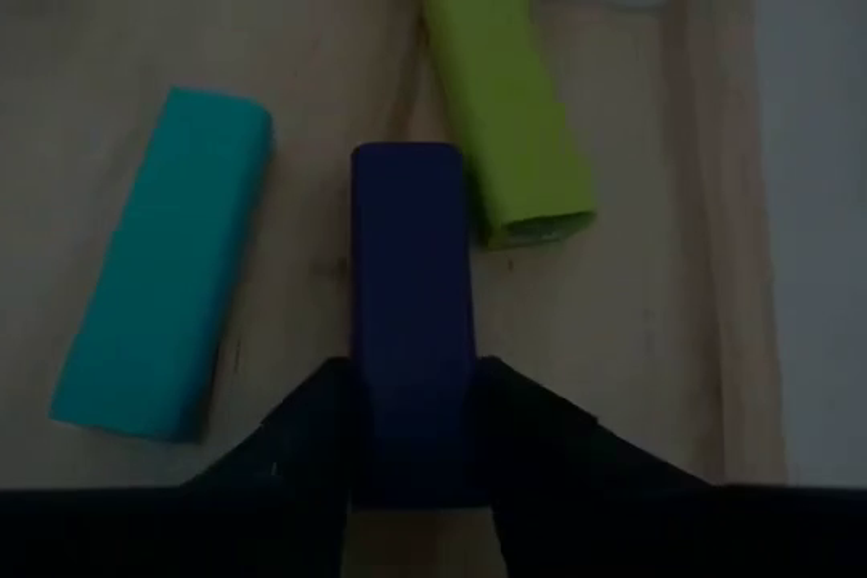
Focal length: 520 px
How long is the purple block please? 7.0 cm.
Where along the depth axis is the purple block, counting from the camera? 9.8 cm.
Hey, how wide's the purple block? 2.2 cm.
